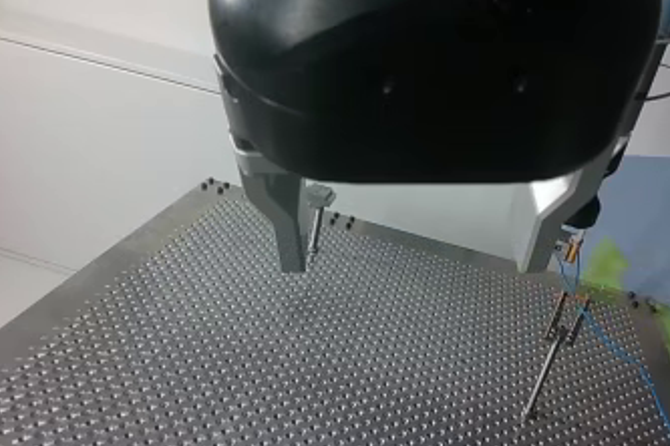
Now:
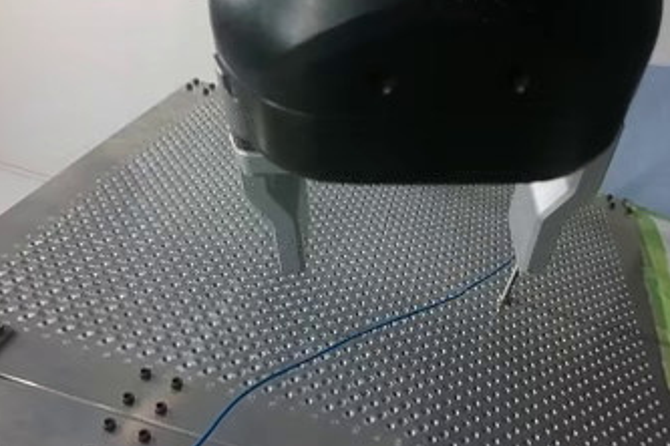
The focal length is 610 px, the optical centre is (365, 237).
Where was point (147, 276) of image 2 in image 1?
[151, 391]
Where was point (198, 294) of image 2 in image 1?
[203, 411]
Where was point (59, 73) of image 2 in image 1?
[79, 168]
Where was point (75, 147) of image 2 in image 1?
[90, 240]
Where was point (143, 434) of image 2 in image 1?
out of view
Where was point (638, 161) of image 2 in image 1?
[658, 255]
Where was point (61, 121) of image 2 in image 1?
[78, 214]
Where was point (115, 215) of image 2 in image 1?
[122, 324]
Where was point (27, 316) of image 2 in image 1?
[22, 439]
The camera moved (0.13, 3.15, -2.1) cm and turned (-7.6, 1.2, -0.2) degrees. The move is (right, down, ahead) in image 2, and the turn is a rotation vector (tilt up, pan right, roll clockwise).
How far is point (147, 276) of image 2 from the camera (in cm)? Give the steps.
Same point in image 1: (151, 391)
Lens distortion: small
Corrected for the turn = (151, 391) rotated by (7.6, -1.2, 0.2) degrees = (141, 307)
Shift in y = 307 − 276 = 31 px
Pixels from centre = 307 − 237 = 70 px
Depth = (focal length × move down − pixels from centre × move ahead) / shift = (610 × 3.15 − 70 × (-2.1)) / 31 = (1921.5 − (-147)) / 31 = 2068.5 / 31 = 66.7 cm
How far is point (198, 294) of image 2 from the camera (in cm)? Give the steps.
Same point in image 1: (203, 411)
Lens distortion: small
Corrected for the turn = (203, 411) rotated by (7.6, -1.2, 0.2) degrees = (194, 326)
Shift in y = 326 − 294 = 32 px
Pixels from centre = 326 − 237 = 89 px
Depth = (focal length × move down − pixels from centre × move ahead) / shift = (610 × 3.15 − 89 × (-2.1)) / 32 = (1921.5 − (-186.9)) / 32 = 2108.4 / 32 = 65.9 cm
